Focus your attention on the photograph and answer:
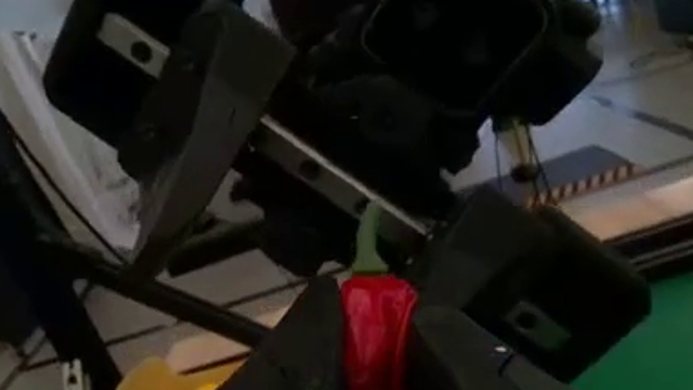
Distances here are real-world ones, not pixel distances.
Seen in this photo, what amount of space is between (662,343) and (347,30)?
42.5cm

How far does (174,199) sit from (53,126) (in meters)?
4.224

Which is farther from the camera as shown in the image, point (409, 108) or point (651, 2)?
point (651, 2)

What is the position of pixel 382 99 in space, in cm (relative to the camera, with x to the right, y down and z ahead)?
(1.0, -2.9, 18.1)

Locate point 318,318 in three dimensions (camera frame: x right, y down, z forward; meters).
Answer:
(-0.004, 0.018, 0.087)

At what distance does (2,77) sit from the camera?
360.4 centimetres

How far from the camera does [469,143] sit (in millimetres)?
188

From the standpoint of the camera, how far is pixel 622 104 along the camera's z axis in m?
3.440

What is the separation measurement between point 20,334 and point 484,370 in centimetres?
371.6

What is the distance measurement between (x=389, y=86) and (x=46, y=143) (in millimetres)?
4149

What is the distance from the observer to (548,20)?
166 mm

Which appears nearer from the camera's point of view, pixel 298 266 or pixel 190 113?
pixel 190 113

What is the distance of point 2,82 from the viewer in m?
3.604

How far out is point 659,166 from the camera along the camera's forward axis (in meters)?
2.626

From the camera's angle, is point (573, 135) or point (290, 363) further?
point (573, 135)

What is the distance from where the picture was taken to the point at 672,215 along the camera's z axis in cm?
63.8

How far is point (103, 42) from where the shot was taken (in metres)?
0.168
